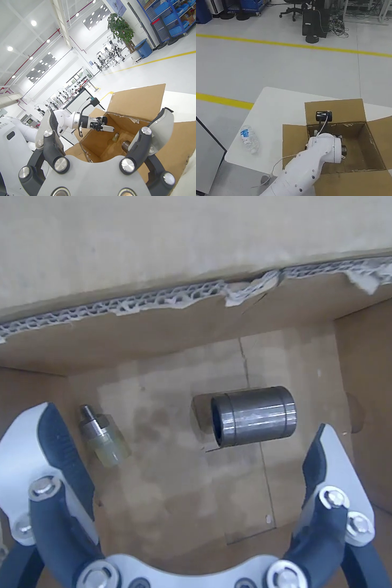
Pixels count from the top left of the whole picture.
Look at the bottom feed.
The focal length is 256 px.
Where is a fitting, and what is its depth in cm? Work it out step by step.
Location: (104, 441)
Edge pixels: (82, 405), (119, 462)
Size in pixels = √((119 − 82)² + (462 − 405)²) = 68 px
Actual size ≈ 6.1 cm
Distance = focal length × actual size ÷ size in pixels = 256 × 6.1 ÷ 68 = 23.0 cm
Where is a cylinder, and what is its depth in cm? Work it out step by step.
Location: (256, 418)
Edge pixels: (250, 389), (257, 442)
Size in pixels = √((257 − 250)² + (442 − 389)²) = 53 px
Actual size ≈ 4.7 cm
Distance = focal length × actual size ÷ size in pixels = 256 × 4.7 ÷ 53 = 22.7 cm
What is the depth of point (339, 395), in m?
0.285
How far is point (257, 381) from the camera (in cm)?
26.4
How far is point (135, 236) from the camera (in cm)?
9.3
